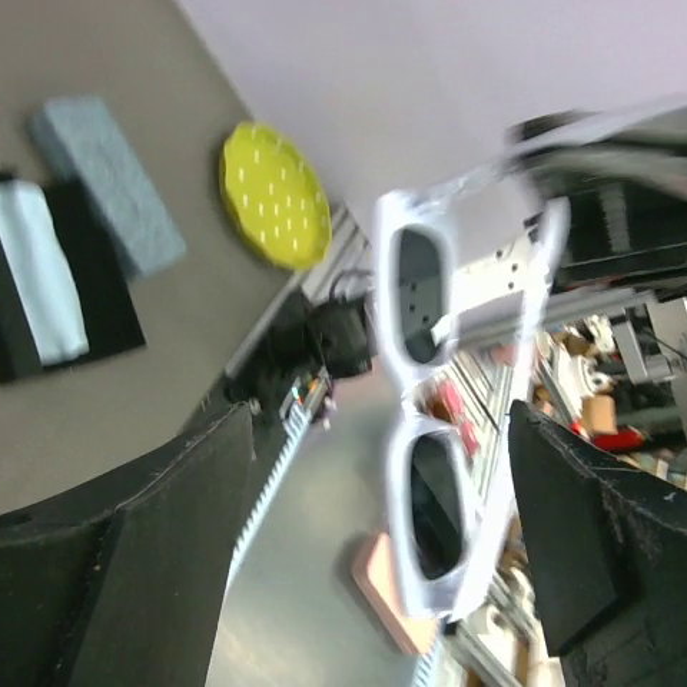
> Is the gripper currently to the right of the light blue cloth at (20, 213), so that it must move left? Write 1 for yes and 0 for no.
1
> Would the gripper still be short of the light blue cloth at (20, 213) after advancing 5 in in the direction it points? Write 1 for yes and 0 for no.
1
